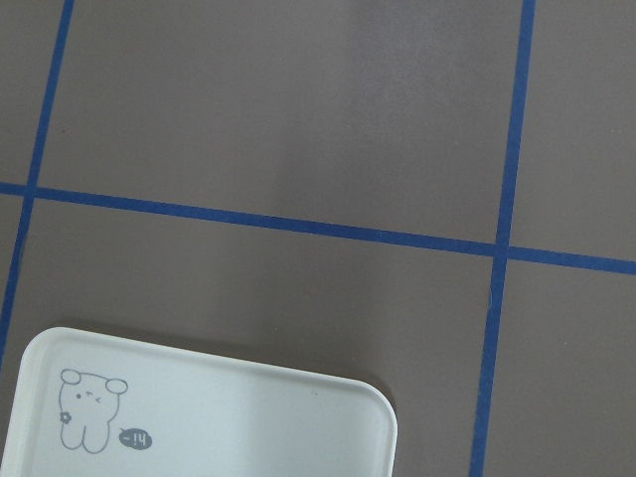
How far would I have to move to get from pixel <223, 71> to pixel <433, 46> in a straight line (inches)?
7.0
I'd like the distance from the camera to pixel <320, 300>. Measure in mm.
369
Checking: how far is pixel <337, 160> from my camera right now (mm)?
377
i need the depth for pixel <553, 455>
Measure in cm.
34.0
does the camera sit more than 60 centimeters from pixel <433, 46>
nope
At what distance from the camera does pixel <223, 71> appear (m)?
0.395
